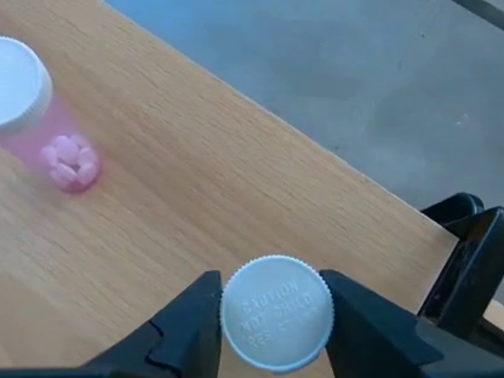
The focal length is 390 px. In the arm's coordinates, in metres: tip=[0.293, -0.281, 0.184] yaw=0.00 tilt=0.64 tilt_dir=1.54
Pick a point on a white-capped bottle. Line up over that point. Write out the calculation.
White-capped bottle: pixel (276, 311)
Spot straight below the gripper: (277, 285)
Gap right in the image ≈ -0.002 m
Gap up in the image ≈ -0.008 m
Image right, in the arm's axes = (cos(yaw), sin(yaw)) = (cos(0.00), sin(0.00)) = (1.000, 0.000)
Image up, in the arm's axes = (-sin(yaw), cos(yaw)) = (0.000, 1.000)
Move = gap right × image right + gap up × image up = -0.002 × (1.000, 0.000) + (-0.008) × (0.000, 1.000) = (-0.002, -0.008) m
Target = tip + move = (0.293, -0.281) + (-0.002, -0.008) = (0.291, -0.289) m
Distance to move = √((-0.002)² + (-0.008)²) = 0.008 m
Already lined up (within 0.02 m)? 0.008 < 0.02, so yes
